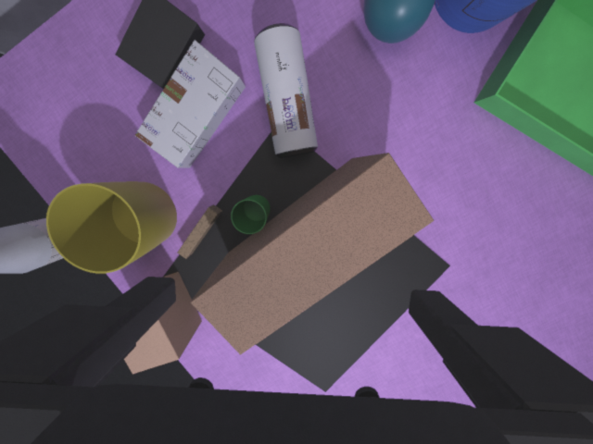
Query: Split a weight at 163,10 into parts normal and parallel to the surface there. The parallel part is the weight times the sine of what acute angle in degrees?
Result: 0
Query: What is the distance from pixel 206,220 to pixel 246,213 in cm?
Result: 5
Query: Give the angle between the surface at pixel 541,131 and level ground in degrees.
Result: 90
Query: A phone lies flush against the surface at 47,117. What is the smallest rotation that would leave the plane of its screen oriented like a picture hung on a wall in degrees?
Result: 90
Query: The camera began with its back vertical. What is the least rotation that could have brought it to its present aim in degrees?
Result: 78
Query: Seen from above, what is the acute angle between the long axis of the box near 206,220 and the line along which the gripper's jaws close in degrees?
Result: 55
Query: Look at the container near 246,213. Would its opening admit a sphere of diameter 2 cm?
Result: Yes.
